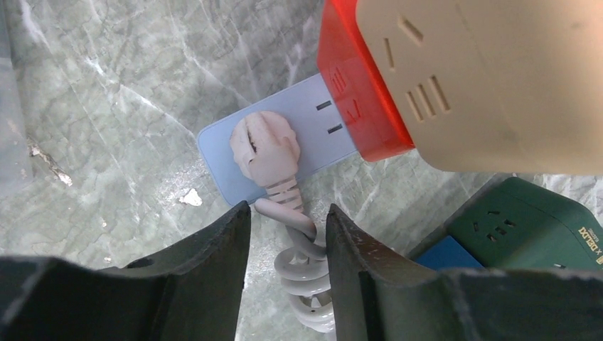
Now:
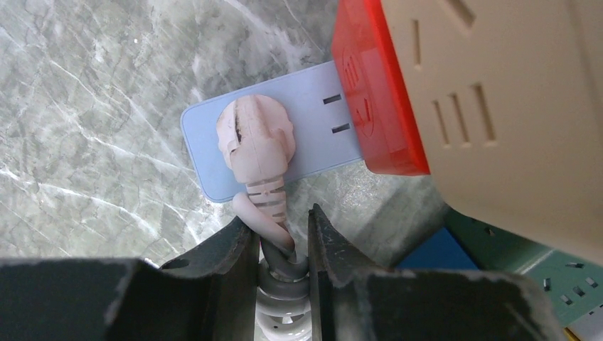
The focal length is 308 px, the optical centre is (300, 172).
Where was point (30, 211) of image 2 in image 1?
[100, 110]
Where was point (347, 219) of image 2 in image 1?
[383, 199]
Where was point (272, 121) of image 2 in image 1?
moved
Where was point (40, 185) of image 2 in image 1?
[122, 87]
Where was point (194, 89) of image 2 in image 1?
[297, 45]
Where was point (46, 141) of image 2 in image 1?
[147, 47]
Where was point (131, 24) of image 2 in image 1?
out of view
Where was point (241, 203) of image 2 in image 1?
moved
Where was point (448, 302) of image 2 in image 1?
on the gripper
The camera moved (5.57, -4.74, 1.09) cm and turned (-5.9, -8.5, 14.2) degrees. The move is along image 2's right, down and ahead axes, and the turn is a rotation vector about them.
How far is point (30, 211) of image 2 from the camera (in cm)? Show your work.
Same point in image 1: (100, 110)
Lens distortion: small
With the camera's turn undone = (100, 110) rotated by (5.9, 8.5, -14.2) degrees = (145, 126)
Disparity in x = 145 − 30 = 115 px
Pixels from centre = 145 − 300 = -155 px
Depth = (focal length × move right − pixels from centre × move ahead) ÷ disparity = (308 × 5.57 − (-155) × 1.09) ÷ 115 = (1715.56 − (-168.95)) ÷ 115 = 1884.51 ÷ 115 = 16.4 cm
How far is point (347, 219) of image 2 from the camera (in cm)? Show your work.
Same point in image 1: (383, 199)
Lens distortion: small
With the camera's turn undone = (383, 199) rotated by (5.9, 8.5, -14.2) degrees = (434, 140)
Disparity in x = 434 − 347 = 87 px
Pixels from centre = 434 − 300 = 134 px
Depth = (focal length × move right − pixels from centre × move ahead) ÷ disparity = (308 × 5.57 − 134 × 1.09) ÷ 87 = (1715.56 − 146.06) ÷ 87 = 1569.5 ÷ 87 = 18.0 cm
